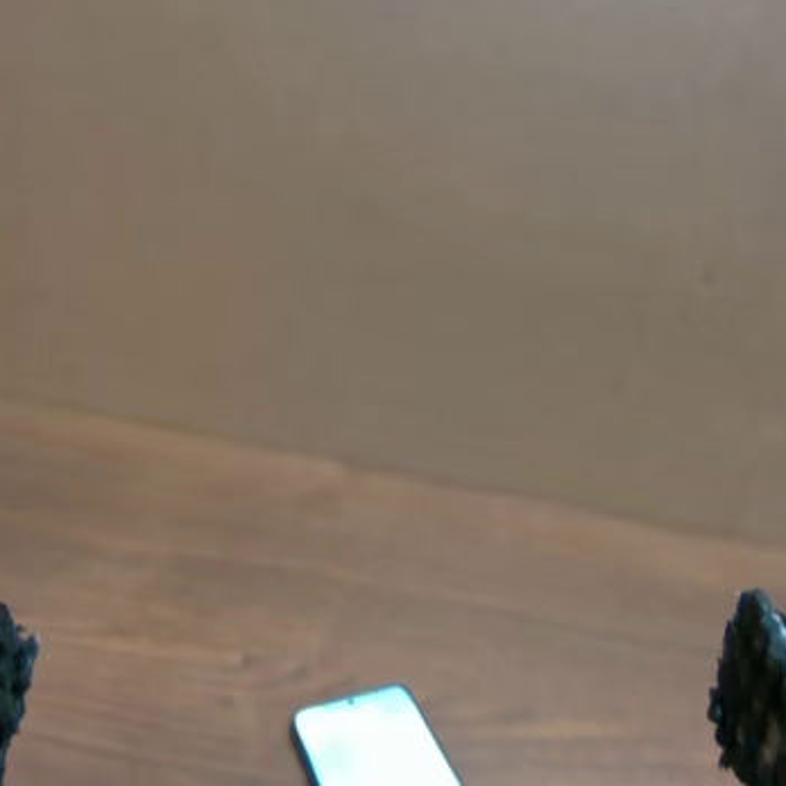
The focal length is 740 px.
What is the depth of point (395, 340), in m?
0.652
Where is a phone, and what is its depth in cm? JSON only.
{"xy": [365, 739], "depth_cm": 41.7}
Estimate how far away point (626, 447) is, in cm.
66.8
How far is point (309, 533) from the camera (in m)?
0.589
